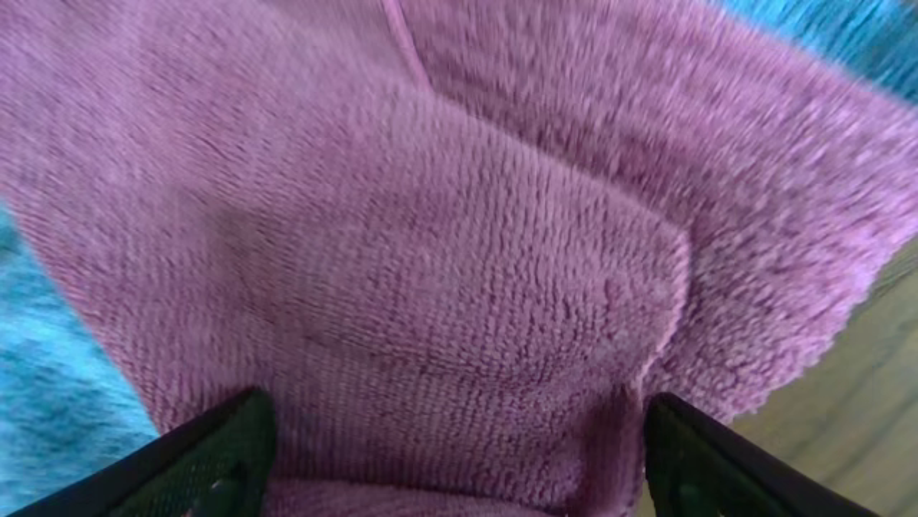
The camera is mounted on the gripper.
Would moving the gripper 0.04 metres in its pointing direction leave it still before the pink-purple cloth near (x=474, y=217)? no
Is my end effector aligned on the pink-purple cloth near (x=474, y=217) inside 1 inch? no
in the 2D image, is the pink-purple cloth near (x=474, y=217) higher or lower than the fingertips higher
